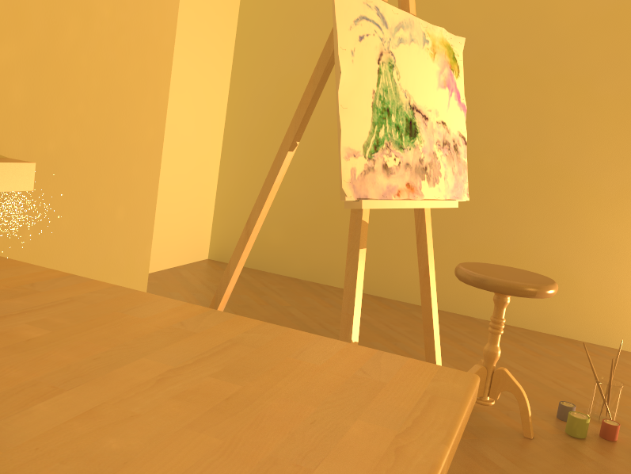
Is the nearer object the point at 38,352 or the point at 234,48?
the point at 38,352

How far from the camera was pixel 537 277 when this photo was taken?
2534 mm

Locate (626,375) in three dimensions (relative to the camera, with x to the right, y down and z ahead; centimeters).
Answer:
(150, 67, 346)

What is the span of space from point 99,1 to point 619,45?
11.2ft

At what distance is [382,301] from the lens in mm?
4257

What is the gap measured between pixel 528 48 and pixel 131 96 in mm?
3213

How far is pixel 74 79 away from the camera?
1101mm

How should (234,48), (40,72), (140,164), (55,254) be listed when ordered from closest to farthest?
(40,72) → (55,254) → (140,164) → (234,48)

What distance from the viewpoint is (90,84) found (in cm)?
114

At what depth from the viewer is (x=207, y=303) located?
3603 mm

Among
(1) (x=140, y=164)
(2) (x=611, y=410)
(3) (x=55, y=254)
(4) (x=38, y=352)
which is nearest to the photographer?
(4) (x=38, y=352)

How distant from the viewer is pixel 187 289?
384 centimetres

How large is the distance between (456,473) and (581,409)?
3.24 feet

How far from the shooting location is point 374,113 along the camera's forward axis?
8.07ft

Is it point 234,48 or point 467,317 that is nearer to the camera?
point 467,317

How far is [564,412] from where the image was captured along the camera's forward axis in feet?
8.85

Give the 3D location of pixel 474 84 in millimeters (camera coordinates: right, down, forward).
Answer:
(916, -880, 4080)

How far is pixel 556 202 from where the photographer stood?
157 inches

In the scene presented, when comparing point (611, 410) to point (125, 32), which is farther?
point (611, 410)

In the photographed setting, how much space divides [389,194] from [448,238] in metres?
1.77

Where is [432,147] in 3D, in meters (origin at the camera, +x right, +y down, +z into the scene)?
(0.47, -0.36, 2.85)

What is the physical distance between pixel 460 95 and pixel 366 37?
81 centimetres

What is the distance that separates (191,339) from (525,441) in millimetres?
2040
